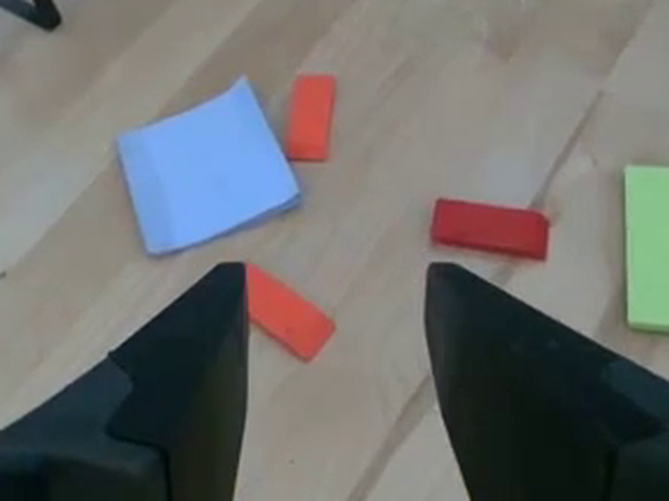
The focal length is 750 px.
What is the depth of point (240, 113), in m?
0.374
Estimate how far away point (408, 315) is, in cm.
31.3
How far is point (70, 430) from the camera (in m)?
0.061
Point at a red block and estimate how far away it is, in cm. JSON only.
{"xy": [483, 228], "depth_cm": 32.4}
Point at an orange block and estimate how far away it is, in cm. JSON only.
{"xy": [309, 109], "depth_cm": 37.6}
